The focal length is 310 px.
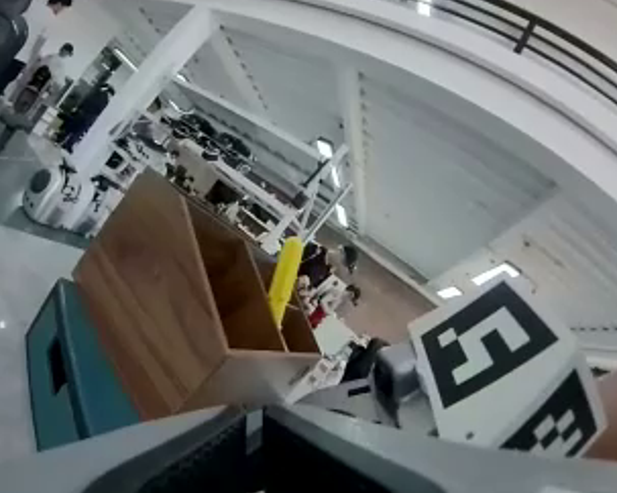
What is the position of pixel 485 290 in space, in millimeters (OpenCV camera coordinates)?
(92, 22, 152)

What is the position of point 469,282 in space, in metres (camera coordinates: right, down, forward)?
(2.284, 0.490, 4.221)

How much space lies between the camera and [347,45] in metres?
2.04

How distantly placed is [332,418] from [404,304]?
490.3cm

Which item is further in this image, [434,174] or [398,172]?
[398,172]

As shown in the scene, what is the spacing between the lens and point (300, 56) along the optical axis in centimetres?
294.6

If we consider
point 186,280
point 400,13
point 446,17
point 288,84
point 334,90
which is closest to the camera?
point 186,280

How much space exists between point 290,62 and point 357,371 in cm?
324.2

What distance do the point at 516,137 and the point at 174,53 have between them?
293.5 cm

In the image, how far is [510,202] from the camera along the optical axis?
2.77m

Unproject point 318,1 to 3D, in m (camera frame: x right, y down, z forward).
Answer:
(0.150, -1.945, 2.100)

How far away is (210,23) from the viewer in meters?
2.60

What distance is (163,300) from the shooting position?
0.17m

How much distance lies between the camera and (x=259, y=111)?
461.6cm

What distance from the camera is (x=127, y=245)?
0.20 metres

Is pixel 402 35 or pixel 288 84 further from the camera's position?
pixel 288 84

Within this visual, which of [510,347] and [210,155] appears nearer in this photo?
[510,347]

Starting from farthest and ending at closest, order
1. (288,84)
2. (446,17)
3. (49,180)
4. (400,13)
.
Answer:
(288,84) → (446,17) → (400,13) → (49,180)

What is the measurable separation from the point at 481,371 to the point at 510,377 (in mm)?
14

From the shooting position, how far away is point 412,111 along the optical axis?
264.8 centimetres

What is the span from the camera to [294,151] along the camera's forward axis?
2.26 metres

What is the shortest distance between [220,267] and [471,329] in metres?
0.21

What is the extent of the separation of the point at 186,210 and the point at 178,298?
60mm
